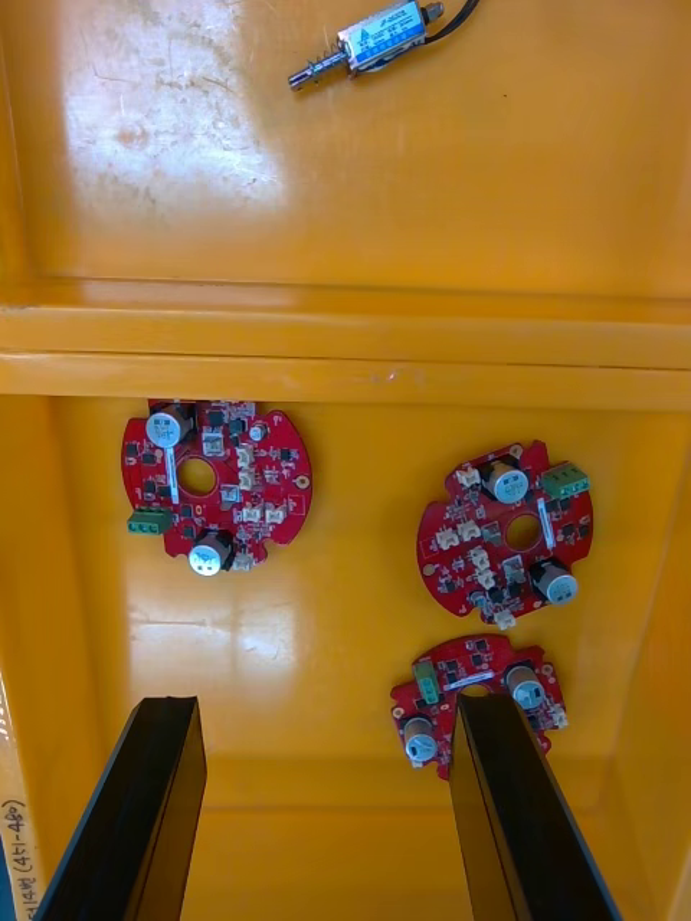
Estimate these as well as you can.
Depth to the round red circuit board @ column 467, row 551, please.
[1] 134 mm [2] 269 mm [3] 67 mm
2
Depth to the yellow bin, please.
[1] 93 mm [2] 376 mm [3] 236 mm [4] 148 mm
3
What does the round red circuit board @ column 467, row 551 measure across?
[1] 335 mm [2] 644 mm [3] 91 mm [4] 174 mm
3
